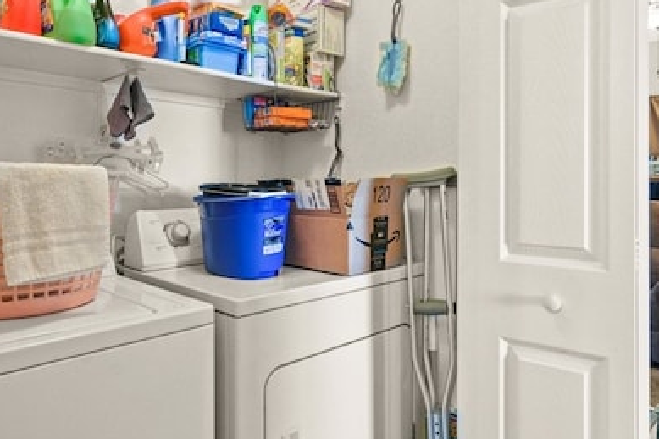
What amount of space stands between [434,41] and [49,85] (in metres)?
1.38

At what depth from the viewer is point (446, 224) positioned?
1823 mm

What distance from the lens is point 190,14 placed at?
6.06 ft

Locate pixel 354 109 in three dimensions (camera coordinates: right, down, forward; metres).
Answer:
(0.11, -0.47, 2.13)

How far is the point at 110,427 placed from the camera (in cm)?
106

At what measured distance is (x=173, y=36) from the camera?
67.3 inches

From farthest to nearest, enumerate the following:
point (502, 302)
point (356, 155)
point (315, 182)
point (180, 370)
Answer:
point (356, 155)
point (315, 182)
point (502, 302)
point (180, 370)

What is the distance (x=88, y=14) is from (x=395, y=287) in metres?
1.29

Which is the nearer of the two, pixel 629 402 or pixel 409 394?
pixel 629 402

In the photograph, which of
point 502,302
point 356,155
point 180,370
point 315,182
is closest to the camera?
point 180,370

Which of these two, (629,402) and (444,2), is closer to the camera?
(629,402)

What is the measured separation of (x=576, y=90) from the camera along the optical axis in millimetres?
1245

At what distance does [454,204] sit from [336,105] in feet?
2.37

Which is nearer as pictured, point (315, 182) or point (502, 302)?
point (502, 302)

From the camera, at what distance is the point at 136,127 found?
192cm

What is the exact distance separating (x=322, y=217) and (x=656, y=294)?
3.15 meters

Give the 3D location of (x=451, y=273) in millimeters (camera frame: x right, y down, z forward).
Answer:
(437, 190, 1812)

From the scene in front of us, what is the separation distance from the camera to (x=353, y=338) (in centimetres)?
160

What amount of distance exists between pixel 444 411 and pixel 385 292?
451 millimetres

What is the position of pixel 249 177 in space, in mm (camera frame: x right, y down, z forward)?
(-369, -201, 2355)

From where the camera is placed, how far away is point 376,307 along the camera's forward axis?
5.49 ft

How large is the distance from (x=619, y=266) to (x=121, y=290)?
1.28 meters

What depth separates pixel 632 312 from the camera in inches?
47.2
